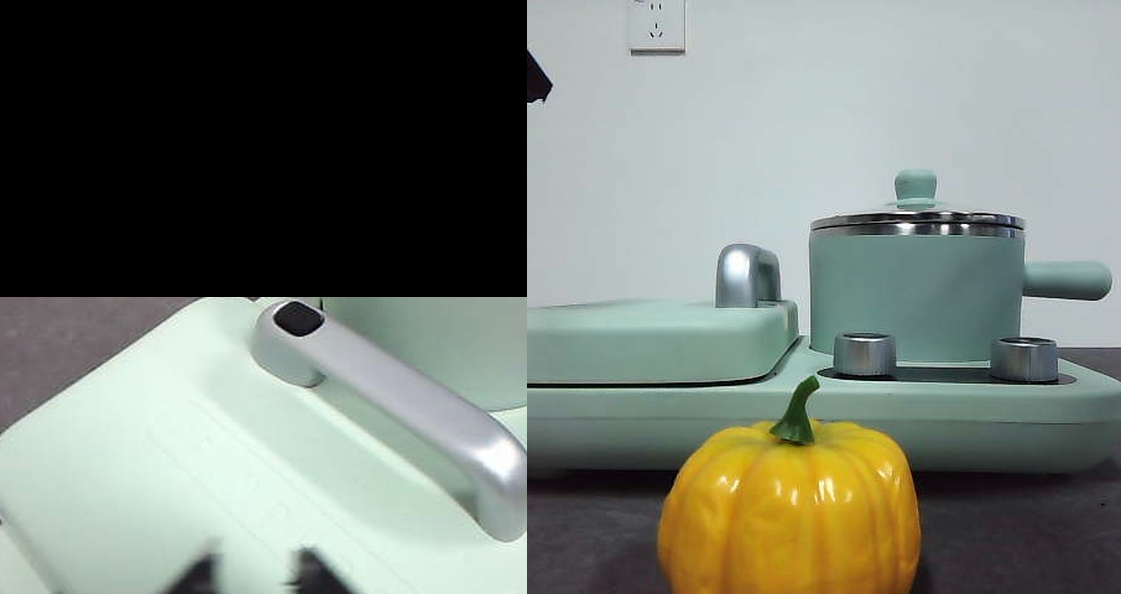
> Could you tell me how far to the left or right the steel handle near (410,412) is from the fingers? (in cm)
right: 5.7 centimeters
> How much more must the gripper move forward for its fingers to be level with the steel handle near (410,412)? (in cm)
12.0 centimeters
